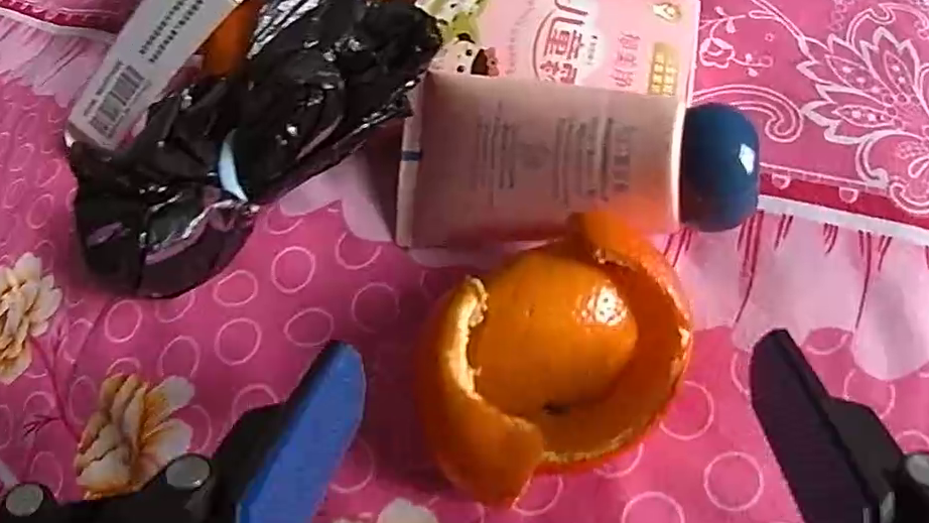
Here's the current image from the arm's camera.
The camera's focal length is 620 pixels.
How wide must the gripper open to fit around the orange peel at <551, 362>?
around 6 centimetres

